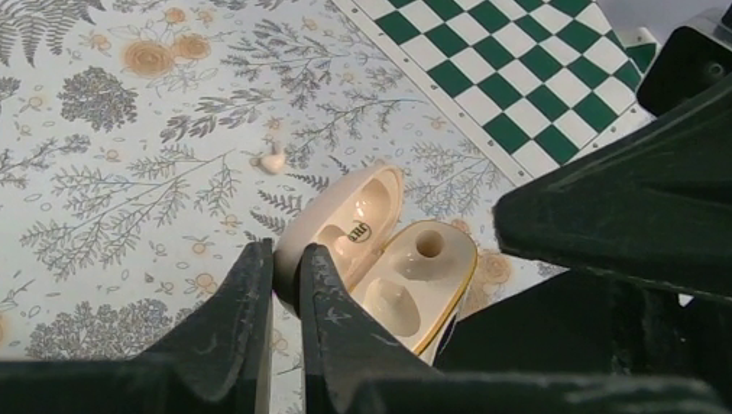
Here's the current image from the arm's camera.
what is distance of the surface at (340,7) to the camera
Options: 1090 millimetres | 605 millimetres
605 millimetres
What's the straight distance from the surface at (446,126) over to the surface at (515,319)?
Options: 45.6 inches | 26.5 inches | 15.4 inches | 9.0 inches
15.4 inches
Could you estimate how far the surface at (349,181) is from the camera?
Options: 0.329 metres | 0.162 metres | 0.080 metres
0.162 metres
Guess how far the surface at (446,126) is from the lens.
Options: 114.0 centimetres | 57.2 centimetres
57.2 centimetres
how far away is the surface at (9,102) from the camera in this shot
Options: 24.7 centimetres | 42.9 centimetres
42.9 centimetres
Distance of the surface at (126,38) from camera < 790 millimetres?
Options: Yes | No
Yes
